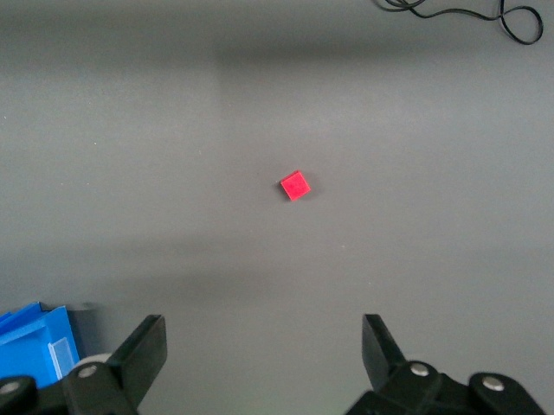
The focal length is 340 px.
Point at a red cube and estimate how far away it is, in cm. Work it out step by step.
Pixel: (294, 184)
Endpoints: (289, 175), (302, 197)
Span in the image = sqrt((302 - 289)^2 + (197 - 175)^2) = 26 px
True span ≈ 4.2 cm
Depth = focal length * true span / span in the image = 340 * 4.2 / 26 = 54.9 cm
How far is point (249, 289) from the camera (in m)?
0.60
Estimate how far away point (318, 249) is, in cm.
59.0
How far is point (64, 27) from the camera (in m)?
0.52
